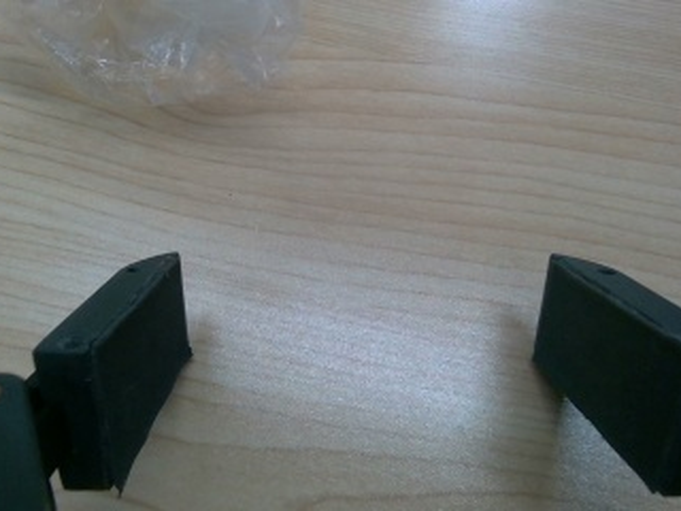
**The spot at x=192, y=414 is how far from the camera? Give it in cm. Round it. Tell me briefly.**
10 cm or so.

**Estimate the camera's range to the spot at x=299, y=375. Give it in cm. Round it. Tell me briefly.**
10 cm from the camera.

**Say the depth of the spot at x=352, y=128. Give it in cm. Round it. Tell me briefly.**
Around 14 cm.

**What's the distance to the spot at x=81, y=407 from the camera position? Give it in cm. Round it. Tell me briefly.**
Maybe 6 cm.

